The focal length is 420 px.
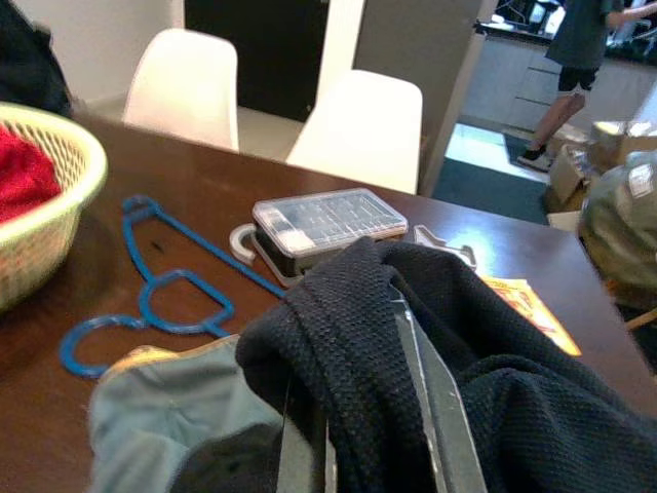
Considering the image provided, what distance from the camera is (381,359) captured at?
0.069 metres

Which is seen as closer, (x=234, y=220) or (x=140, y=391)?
(x=140, y=391)

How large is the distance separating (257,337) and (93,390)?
264mm

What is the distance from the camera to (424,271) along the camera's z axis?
0.125 metres

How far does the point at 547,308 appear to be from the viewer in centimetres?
42.0

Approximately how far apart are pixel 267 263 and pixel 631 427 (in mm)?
340

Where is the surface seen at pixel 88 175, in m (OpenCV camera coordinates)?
(-0.196, -0.056, 0.336)

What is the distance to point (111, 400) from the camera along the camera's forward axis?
256mm

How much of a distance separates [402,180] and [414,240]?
23.62 inches

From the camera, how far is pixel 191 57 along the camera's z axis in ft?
3.371

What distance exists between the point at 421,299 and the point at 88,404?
255 millimetres

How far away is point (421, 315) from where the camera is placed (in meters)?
0.114

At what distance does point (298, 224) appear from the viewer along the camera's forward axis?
392 mm

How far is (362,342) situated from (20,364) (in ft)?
1.061

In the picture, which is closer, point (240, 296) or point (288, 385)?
point (288, 385)

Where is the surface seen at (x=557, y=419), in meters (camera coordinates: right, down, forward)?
(0.043, 0.033, 0.079)

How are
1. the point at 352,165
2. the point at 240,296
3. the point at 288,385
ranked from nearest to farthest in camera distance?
1. the point at 288,385
2. the point at 240,296
3. the point at 352,165

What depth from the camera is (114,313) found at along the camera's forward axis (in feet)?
1.103

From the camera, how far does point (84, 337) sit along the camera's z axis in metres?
0.314

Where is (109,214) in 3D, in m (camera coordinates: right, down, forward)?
(-0.238, -0.032, 0.448)

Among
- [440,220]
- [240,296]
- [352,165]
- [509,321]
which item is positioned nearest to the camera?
[509,321]

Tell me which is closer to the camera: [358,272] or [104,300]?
[358,272]
